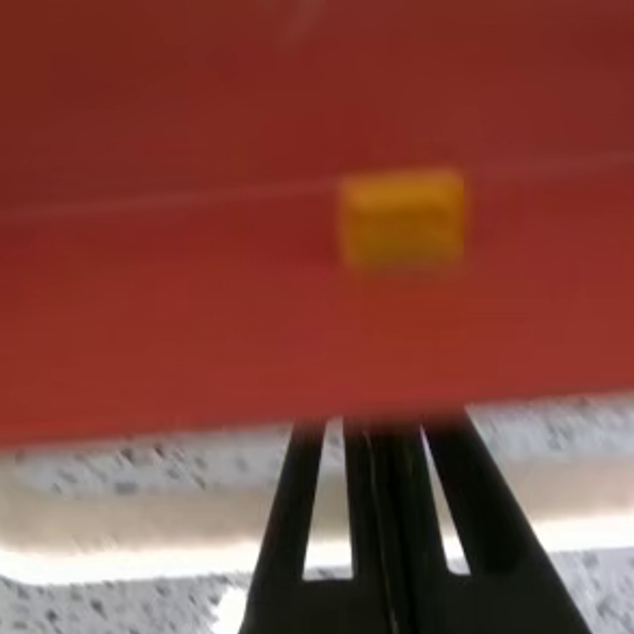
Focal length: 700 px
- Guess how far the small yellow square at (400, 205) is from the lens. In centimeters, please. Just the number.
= 8.0
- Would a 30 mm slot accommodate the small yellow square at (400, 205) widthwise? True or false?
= true
